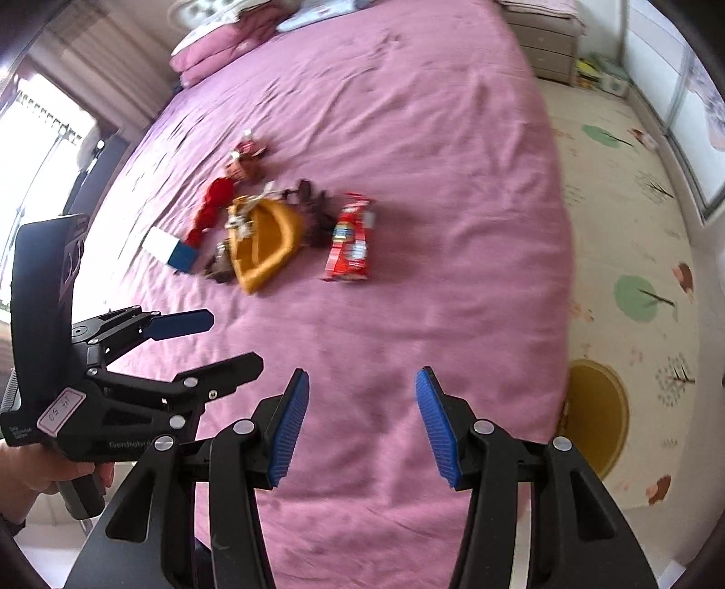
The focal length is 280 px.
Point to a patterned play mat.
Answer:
(635, 226)

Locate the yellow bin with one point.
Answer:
(595,426)

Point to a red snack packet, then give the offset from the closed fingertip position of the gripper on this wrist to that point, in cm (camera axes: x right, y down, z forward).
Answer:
(350, 244), offset (-1.2, -9.7, 15.0)

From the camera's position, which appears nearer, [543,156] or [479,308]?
[479,308]

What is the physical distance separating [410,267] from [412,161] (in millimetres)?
148

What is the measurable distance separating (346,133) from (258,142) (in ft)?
0.664

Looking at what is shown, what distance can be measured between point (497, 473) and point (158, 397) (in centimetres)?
13.2

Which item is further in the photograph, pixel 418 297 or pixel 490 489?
pixel 418 297

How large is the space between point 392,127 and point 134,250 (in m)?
0.666

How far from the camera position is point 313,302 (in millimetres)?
295

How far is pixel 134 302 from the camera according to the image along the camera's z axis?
457 millimetres

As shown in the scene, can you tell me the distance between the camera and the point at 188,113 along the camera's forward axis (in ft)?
2.616

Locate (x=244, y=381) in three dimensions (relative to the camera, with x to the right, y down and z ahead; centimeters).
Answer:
(-6.5, 4.3, 14.1)

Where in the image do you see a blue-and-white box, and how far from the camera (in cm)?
[169,249], 36.5 cm

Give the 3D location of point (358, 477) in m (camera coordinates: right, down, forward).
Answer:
(-0.002, 0.163, 0.226)

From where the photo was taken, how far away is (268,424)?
0.269 ft

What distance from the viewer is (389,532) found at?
0.193 meters

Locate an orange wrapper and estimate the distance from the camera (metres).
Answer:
[265,247], 0.328 metres

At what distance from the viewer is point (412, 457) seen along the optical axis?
8.62 inches

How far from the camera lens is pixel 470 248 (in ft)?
0.850

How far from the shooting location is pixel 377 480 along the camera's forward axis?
220 mm

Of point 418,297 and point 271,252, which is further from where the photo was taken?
point 271,252
